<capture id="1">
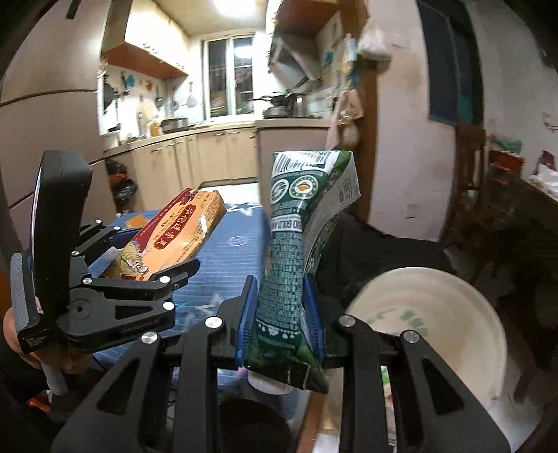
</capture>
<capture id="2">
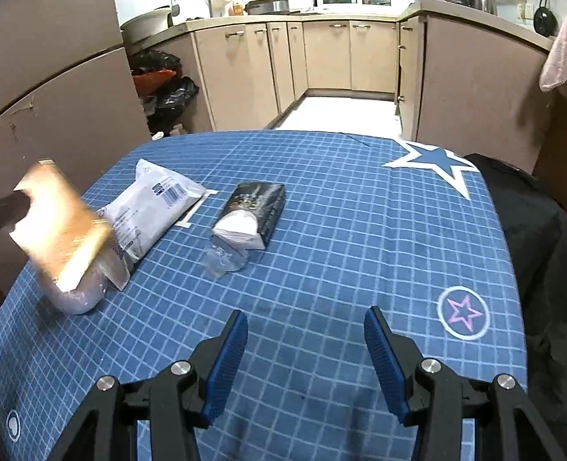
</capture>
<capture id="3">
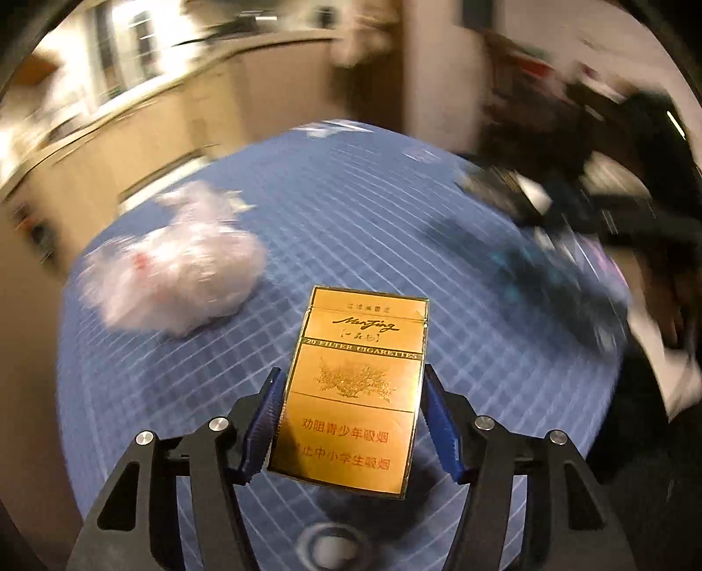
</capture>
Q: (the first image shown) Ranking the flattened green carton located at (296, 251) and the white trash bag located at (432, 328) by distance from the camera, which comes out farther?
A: the white trash bag
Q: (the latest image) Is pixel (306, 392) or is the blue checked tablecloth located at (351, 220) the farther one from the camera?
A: the blue checked tablecloth located at (351, 220)
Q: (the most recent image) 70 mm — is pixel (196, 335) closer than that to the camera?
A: no
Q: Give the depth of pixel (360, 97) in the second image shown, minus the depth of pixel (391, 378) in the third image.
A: 1993 mm
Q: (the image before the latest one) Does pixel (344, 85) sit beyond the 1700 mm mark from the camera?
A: yes
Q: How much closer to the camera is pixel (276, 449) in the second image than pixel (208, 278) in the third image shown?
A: 51 mm
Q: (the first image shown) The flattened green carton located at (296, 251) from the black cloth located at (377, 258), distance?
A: 971 mm
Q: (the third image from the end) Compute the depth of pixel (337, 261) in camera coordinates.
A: 903 mm
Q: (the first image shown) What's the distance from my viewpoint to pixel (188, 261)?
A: 171 mm
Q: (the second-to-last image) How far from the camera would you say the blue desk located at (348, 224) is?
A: 219 mm
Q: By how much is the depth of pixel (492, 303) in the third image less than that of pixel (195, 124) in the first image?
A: 2463 mm
